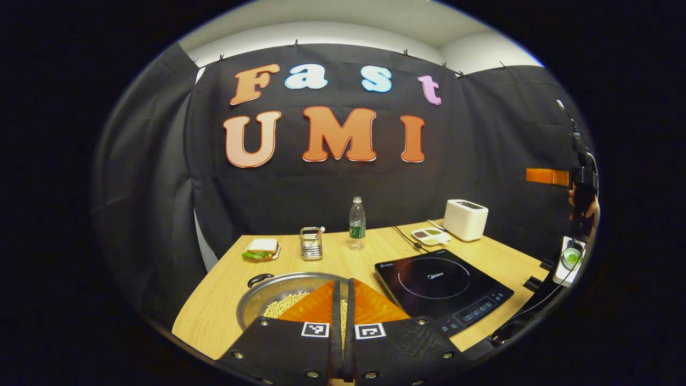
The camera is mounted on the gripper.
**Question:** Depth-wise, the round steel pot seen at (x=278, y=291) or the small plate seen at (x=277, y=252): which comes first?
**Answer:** round steel pot

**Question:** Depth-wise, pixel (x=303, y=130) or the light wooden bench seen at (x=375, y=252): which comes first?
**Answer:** light wooden bench seen at (x=375, y=252)

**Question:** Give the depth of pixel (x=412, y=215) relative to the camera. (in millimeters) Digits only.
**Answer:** 1011

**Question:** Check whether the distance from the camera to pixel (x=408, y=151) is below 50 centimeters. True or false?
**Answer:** false

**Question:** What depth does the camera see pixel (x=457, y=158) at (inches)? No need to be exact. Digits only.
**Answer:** 37

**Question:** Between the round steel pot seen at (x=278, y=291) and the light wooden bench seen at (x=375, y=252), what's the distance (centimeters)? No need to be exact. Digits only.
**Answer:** 40

